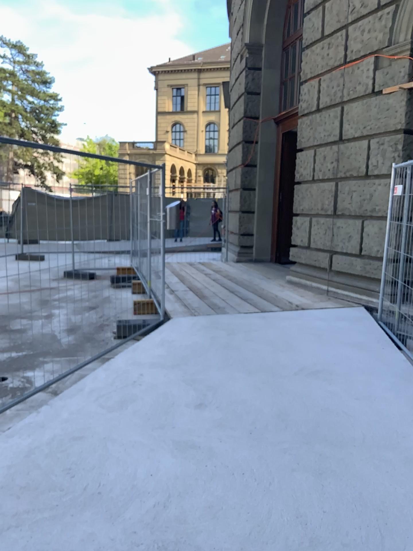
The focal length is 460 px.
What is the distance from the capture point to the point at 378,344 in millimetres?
4461

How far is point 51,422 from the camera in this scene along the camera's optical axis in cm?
305

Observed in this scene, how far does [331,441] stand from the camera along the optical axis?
9.16 feet

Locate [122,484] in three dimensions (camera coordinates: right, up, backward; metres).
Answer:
(-0.43, -1.12, -2.41)

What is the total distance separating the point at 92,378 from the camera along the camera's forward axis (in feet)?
12.2

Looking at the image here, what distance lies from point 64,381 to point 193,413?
4.70ft

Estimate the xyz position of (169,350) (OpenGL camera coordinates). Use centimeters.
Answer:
(-33, -76, -433)

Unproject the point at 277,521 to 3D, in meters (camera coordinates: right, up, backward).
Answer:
(0.33, -1.17, -2.15)

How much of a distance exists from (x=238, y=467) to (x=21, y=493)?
1.14 m

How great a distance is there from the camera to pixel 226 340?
15.2ft

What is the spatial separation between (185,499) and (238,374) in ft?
5.10

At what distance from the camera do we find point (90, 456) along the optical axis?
8.70 ft

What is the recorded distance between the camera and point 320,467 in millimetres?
2541

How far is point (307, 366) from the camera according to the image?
12.9 ft

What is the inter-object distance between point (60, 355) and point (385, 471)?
3.33 meters

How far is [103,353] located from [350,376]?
2465 millimetres

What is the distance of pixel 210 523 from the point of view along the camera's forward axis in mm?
2146
